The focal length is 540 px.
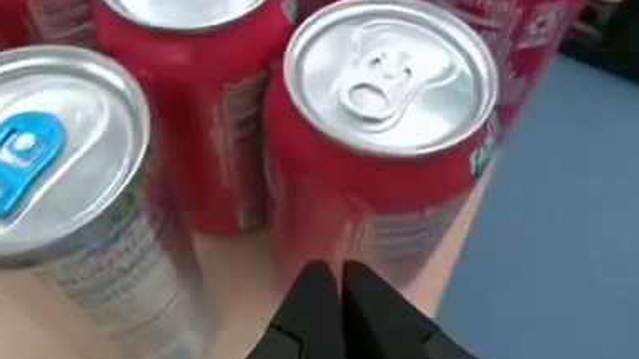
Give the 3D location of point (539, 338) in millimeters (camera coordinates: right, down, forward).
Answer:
(153, 111, 381)

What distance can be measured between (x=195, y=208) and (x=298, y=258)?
0.168ft

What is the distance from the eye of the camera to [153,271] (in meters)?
0.132

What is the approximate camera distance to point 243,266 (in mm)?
234

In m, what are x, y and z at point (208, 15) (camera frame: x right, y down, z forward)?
(-0.031, -0.045, 0.148)

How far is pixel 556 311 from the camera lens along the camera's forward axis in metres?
0.392

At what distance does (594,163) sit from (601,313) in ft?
0.435

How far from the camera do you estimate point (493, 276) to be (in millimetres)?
402

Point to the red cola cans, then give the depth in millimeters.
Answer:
(383, 110), 132 millimeters

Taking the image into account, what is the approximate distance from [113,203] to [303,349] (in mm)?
54

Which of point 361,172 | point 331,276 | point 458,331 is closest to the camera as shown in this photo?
point 331,276

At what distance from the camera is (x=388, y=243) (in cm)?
15.8

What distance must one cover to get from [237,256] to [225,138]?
81 millimetres

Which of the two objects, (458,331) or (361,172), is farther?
(458,331)

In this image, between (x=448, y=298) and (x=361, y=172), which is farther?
(x=448, y=298)

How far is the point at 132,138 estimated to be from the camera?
11.0 centimetres

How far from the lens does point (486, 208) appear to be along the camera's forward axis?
433mm

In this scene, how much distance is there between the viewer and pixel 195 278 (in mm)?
172
